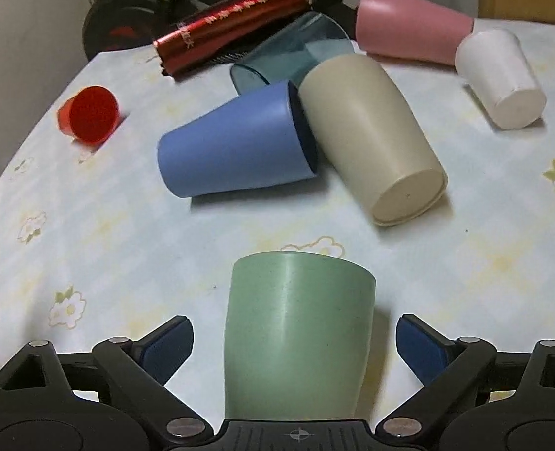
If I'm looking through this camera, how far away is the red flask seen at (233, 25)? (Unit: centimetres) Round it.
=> Roughly 36 centimetres from the viewpoint.
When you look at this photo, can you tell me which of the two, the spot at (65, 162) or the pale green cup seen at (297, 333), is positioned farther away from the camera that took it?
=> The spot at (65, 162) is the more distant one.
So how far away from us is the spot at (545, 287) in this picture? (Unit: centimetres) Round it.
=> I'd say 17 centimetres.
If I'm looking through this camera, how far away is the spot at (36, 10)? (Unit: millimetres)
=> Roughly 794 millimetres.
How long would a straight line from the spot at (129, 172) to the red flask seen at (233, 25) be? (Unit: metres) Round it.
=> It's about 0.20 metres.
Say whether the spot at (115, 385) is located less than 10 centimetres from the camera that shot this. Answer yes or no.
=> yes
